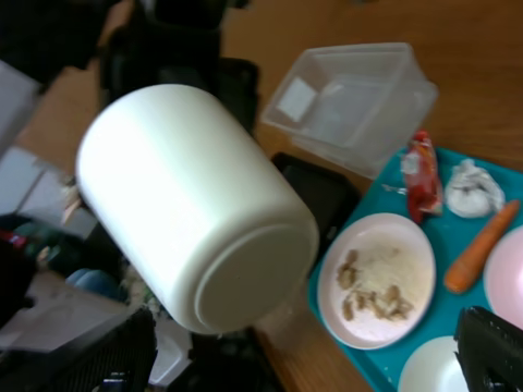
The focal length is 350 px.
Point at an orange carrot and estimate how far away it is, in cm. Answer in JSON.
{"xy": [463, 273], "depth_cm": 38.8}
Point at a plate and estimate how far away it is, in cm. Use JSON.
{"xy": [366, 332], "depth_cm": 45.8}
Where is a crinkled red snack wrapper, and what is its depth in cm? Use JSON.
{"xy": [420, 163], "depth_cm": 51.7}
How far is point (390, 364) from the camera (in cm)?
42.2
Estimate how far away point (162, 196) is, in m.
0.114
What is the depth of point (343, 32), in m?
0.917
